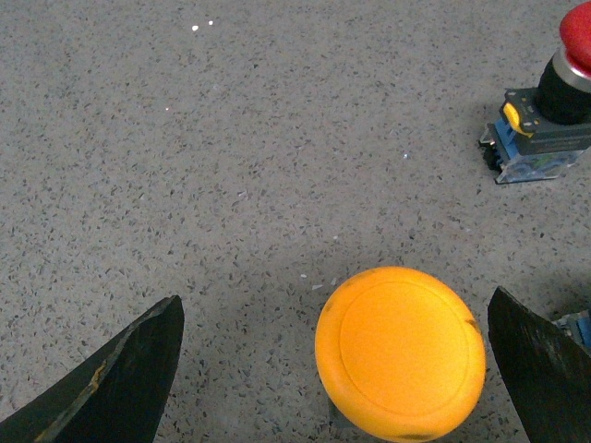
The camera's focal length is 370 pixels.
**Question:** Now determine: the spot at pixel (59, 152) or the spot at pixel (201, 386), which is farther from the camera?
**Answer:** the spot at pixel (59, 152)

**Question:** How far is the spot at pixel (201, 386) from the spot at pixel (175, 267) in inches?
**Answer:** 2.1 inches

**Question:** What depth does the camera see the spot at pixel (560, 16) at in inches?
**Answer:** 9.9 inches

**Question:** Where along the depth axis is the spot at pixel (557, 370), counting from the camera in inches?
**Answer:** 3.0 inches

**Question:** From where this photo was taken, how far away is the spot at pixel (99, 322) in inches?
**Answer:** 6.3 inches

